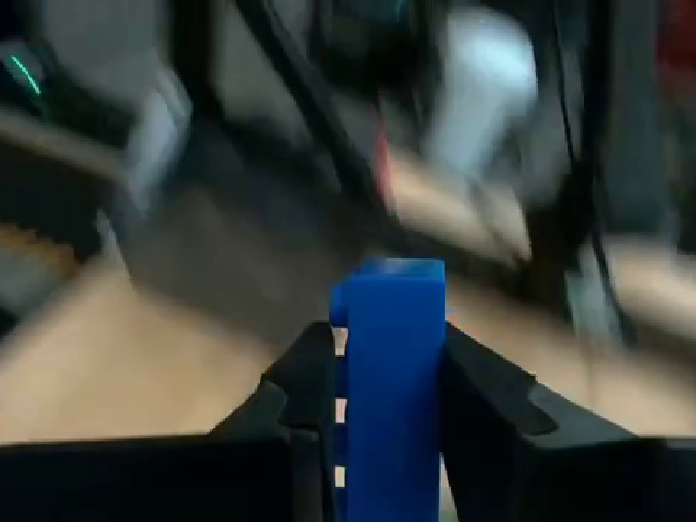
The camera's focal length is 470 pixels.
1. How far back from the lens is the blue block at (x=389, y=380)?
Looks like 8.8 centimeters.
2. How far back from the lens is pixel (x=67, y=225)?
Looks like 40.4 centimeters.
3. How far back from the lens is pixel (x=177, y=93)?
Looks like 40.9 centimeters.
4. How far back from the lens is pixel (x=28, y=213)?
Looks like 40.4 centimeters.
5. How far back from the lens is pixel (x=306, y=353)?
Looks like 8.6 centimeters.
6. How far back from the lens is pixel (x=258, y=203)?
Looks like 44.6 centimeters.
